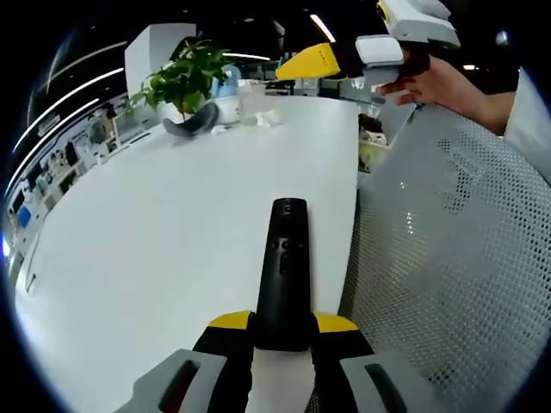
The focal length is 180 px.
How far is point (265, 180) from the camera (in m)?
0.251
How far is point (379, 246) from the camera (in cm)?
16.5
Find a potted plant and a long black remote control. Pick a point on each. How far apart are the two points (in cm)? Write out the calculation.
Potted plant: at (182, 83), depth ≈ 36.2 cm
Long black remote control: at (281, 318), depth ≈ 9.9 cm
Difference in the image plane ≈ 56.1 cm
Depth difference = 36.2 − 9.9 = 26.3 cm
Distance = √(difference in the image plane² + depth difference²) = √(56.1² + 26.3²) = 62.0 cm
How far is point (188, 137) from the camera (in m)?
0.419
